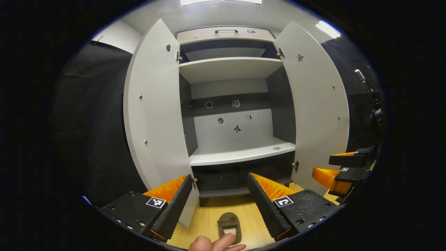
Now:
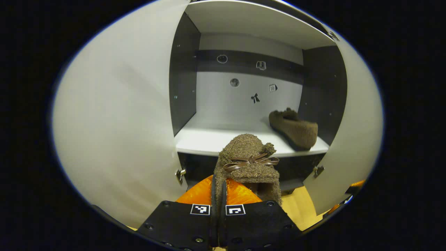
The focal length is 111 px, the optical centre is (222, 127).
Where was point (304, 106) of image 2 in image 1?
[275, 124]
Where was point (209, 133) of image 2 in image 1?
[210, 154]
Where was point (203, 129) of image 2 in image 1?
[206, 153]
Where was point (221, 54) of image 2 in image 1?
[208, 101]
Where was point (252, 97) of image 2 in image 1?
[235, 129]
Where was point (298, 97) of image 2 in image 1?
[269, 119]
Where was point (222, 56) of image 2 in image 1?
[208, 103]
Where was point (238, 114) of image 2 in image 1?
[228, 142]
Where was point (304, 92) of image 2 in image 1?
[273, 114]
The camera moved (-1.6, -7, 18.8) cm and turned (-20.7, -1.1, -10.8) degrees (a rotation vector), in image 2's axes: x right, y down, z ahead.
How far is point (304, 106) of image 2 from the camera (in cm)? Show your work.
Match in image 1: (275, 124)
Lens distortion: too large to triangulate
Depth ~ 38.3 cm
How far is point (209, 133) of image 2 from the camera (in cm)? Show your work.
Match in image 1: (210, 154)
Lens distortion: too large to triangulate
Depth ~ 31.1 cm
